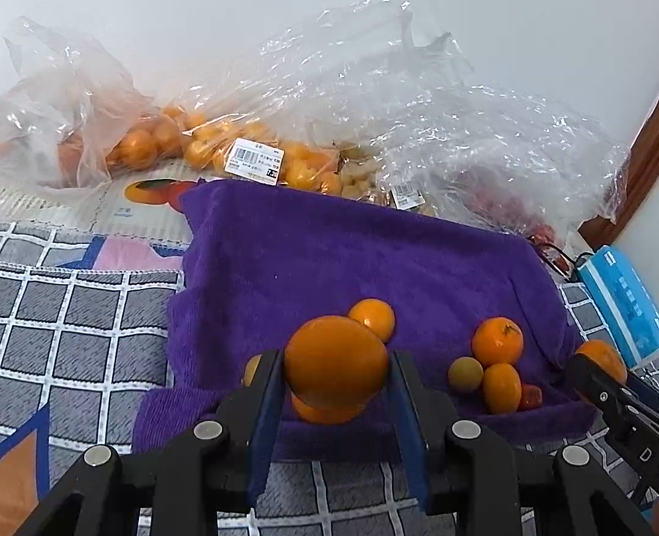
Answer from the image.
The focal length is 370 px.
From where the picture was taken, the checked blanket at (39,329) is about 19 cm away.
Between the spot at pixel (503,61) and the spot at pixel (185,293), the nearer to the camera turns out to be the spot at pixel (185,293).
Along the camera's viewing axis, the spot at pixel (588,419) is 24 cm out.
